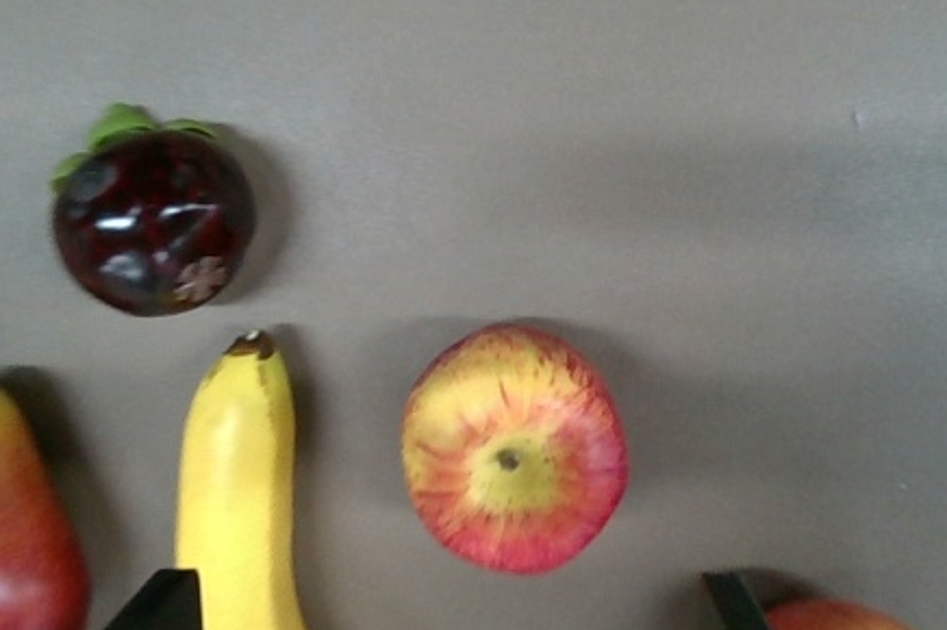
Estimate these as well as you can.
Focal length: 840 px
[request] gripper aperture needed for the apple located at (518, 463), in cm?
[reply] ~7.0 cm
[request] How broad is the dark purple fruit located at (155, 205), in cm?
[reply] ~5.7 cm
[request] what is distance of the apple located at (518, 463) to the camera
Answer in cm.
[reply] ~24.5 cm
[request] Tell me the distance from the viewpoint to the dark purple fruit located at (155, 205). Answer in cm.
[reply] ~24.8 cm
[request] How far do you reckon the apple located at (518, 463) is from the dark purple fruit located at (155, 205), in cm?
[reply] ~13.1 cm
